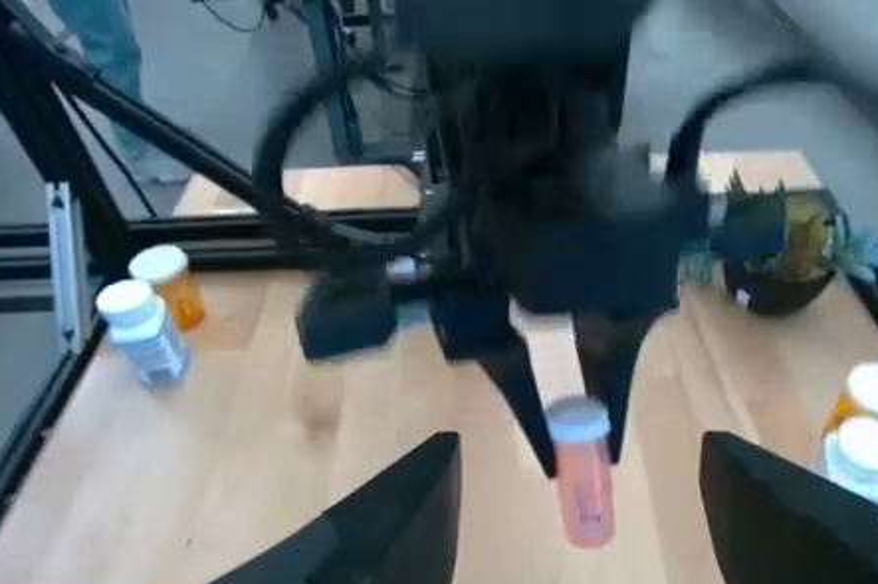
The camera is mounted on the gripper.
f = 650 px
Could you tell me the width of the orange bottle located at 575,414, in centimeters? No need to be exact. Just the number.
2
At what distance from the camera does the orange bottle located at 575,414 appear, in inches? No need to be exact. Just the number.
10
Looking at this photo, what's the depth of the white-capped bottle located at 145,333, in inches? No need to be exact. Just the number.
20
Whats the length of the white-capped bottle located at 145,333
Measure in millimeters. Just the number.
91
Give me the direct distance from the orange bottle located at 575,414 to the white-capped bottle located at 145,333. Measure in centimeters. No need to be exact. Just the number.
41
